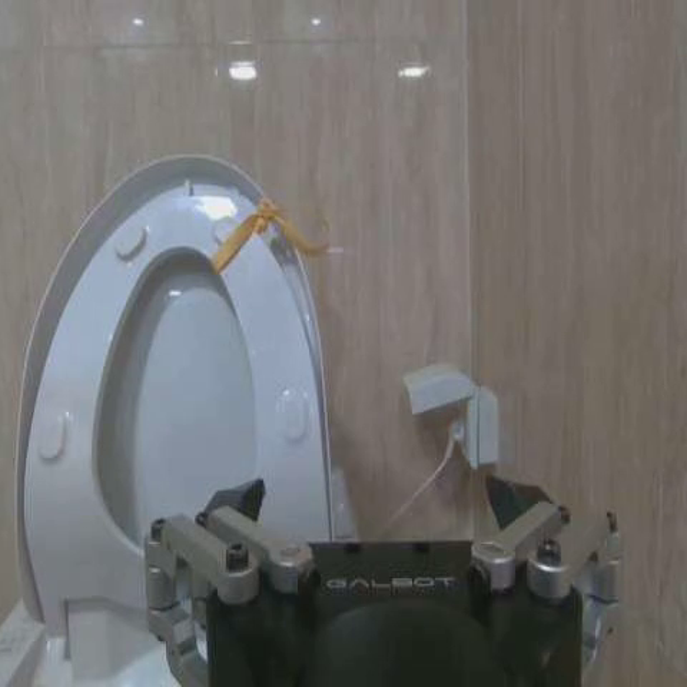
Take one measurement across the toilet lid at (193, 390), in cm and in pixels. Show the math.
Actual span ≈ 35.8 cm
Edges: (22, 400), (320, 384)
Span in the image = √((320 − 22)² + (400 − 384)²) = 298 px
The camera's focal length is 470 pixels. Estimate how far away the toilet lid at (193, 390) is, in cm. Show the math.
Depth = focal length × actual span ÷ span in the image = 470 × 35.8 ÷ 298 = 56.5 cm
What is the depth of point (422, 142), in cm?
90.8
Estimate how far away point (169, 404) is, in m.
0.62
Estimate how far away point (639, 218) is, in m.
0.43
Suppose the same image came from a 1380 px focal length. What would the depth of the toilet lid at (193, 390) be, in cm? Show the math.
Depth = focal length × actual span ÷ span in the image = 1380 × 35.8 ÷ 298 = 165.8 cm
